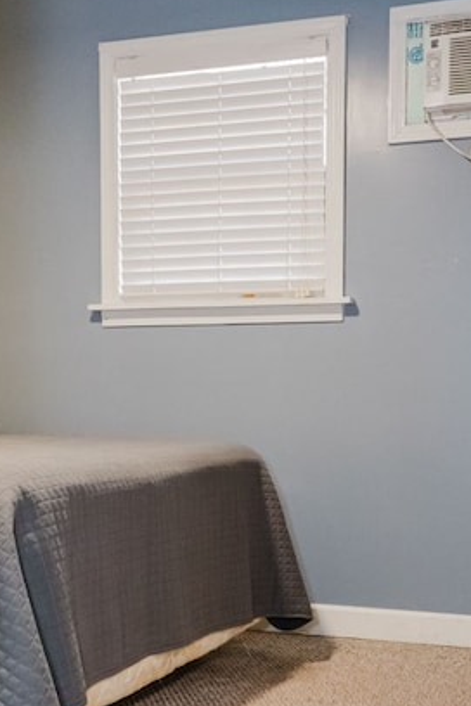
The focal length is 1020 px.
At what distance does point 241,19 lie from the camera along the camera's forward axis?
3485mm

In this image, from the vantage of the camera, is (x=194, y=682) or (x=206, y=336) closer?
(x=194, y=682)

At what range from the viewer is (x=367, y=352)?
3.26 meters

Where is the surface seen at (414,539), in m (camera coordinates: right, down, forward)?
(0.56, 0.59, 3.16)

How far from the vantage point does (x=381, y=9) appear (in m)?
3.32

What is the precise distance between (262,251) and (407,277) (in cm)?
51

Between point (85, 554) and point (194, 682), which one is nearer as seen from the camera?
point (85, 554)

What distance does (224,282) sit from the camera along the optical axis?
11.4 feet

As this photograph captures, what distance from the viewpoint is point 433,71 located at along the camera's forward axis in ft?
10.5

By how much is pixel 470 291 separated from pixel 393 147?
52cm

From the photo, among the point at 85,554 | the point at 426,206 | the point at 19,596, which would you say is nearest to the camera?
the point at 19,596

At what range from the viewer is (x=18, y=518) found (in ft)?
5.64

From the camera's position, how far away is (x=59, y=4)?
147 inches

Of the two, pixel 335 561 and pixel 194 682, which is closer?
pixel 194 682

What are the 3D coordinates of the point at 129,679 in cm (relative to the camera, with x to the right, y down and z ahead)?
(-23, 69, 212)

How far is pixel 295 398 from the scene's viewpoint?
334cm

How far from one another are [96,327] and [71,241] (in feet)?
1.04

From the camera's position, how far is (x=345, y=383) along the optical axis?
3.28m

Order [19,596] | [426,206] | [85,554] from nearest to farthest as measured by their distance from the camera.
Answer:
[19,596]
[85,554]
[426,206]

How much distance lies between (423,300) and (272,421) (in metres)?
0.62

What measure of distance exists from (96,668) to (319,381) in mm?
1564

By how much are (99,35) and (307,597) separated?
2037 mm

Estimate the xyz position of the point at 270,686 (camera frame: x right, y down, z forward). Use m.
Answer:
(0.09, 0.88, 2.62)
